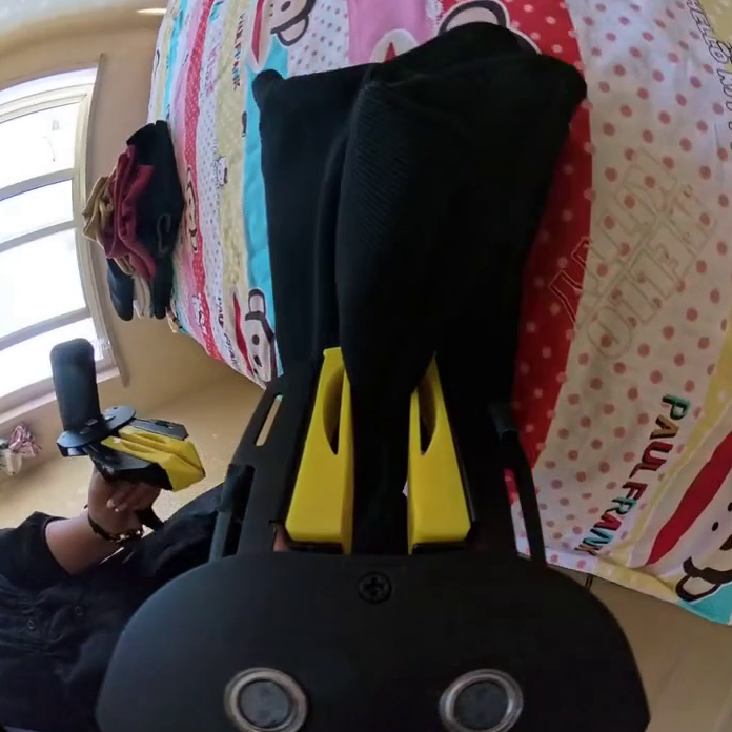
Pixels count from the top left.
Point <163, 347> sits 1384 millimetres from the camera.
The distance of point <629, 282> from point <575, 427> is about 100 millimetres.
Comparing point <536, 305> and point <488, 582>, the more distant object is point <536, 305>.
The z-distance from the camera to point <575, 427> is 167 millimetres.
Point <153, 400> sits 1405 millimetres from the camera.
